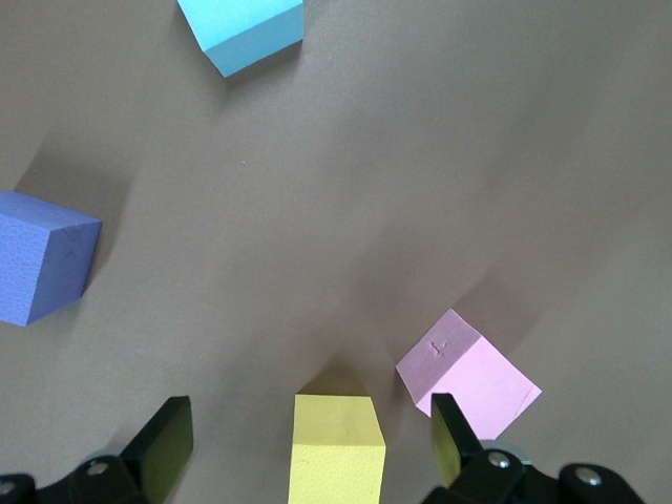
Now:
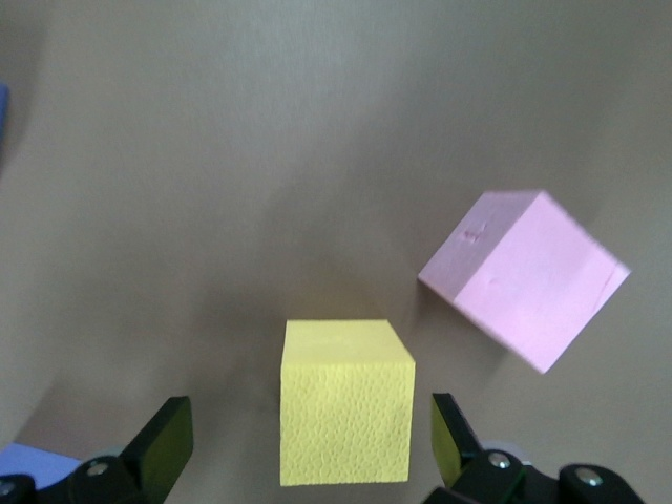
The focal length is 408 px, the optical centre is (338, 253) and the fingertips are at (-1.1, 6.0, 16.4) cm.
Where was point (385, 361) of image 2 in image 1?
[365, 444]
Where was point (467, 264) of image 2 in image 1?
[429, 375]
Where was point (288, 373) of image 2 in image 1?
[297, 450]
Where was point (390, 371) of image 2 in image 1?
[367, 451]
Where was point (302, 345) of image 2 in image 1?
[307, 423]
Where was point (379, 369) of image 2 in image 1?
[360, 449]
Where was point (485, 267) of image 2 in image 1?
[439, 384]
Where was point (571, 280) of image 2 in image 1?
[500, 395]
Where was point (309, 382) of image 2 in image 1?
[311, 457]
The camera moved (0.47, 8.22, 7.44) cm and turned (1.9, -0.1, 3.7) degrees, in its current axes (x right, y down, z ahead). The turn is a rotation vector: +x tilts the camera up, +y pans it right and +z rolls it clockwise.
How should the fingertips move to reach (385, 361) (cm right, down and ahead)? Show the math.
In image 1: (365, 444)
Lens distortion: small
Corrected for the turn = (365, 444) rotated by (-1.9, 0.1, -3.7) degrees = (379, 459)
Parallax in y = 459 - 361 = 98 px
Pixels from centre = 459 - 253 = 206 px
Depth = (focal length * move down - pixels from centre * move ahead) / parallax = (408 * 8.22 - 206 * 7.44) / 98 = (3353.76 - 1532.64) / 98 = 1821.12 / 98 = 18.6 cm
Right of the camera = (x - centre x) * depth / focal length = (385 - 338) * 18.6 / 408 = 2.1 cm
Down from the camera = (y - centre y) * depth / focal length = (361 - 253) * 18.6 / 408 = 4.9 cm
Offset = (right, down, depth) - fingertips = (2.1, 4.9, 18.6) - (-1.1, 6.0, 16.4) = (3.2, -1.1, 2.2) cm
Between the fingers? no
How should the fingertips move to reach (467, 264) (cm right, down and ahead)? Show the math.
In image 1: (429, 375)
Lens distortion: small
Corrected for the turn = (429, 375) rotated by (-1.9, 0.1, -3.7) degrees = (439, 384)
Parallax in y = 384 - 264 = 120 px
Pixels from centre = 384 - 253 = 131 px
Depth = (focal length * move down - pixels from centre * move ahead) / parallax = (408 * 8.22 - 131 * 7.44) / 120 = (3353.76 - 974.64) / 120 = 2379.12 / 120 = 19.8 cm
Right of the camera = (x - centre x) * depth / focal length = (467 - 338) * 19.8 / 408 = 6.3 cm
Down from the camera = (y - centre y) * depth / focal length = (264 - 253) * 19.8 / 408 = 0.5 cm
Offset = (right, down, depth) - fingertips = (6.3, 0.5, 19.8) - (-1.1, 6.0, 16.4) = (7.4, -5.5, 3.4) cm
Between the fingers? no
